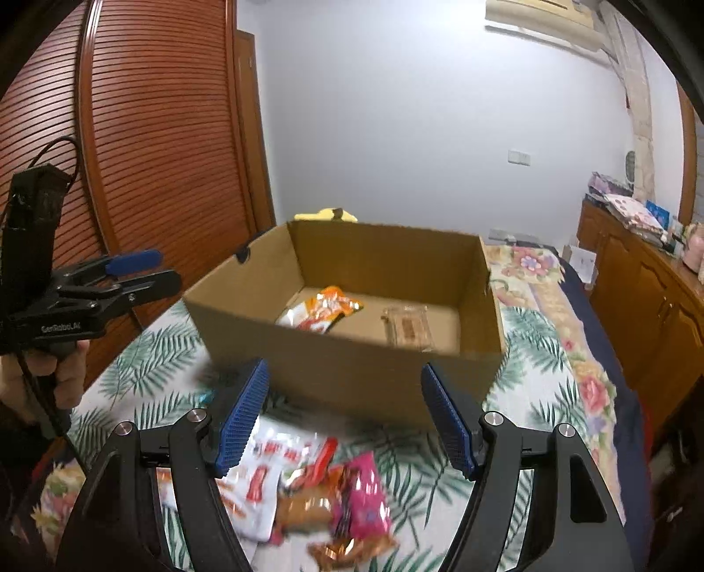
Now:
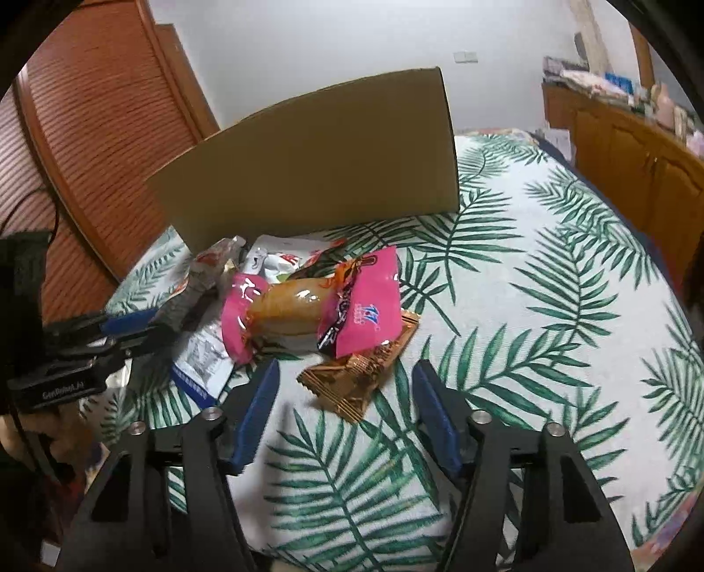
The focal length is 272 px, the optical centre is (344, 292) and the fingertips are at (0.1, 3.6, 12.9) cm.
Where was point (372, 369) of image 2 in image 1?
[356, 560]
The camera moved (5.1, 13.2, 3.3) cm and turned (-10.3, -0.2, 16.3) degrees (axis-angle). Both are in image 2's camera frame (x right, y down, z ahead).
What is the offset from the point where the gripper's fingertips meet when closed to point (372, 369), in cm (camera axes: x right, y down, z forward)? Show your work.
Same point in image 1: (356, 560)
Lens distortion: too large to triangulate
Depth by eye ≈ 12.1 cm
Right of the camera ≈ 1.3 cm
Down from the camera ≈ 3.6 cm
From the fingertips = (right, down, depth) - fingertips = (1.3, 3.6, 12.1) - (0.1, 3.6, 12.9) = (1.2, 0.0, -0.8) cm
Between the fingers? yes
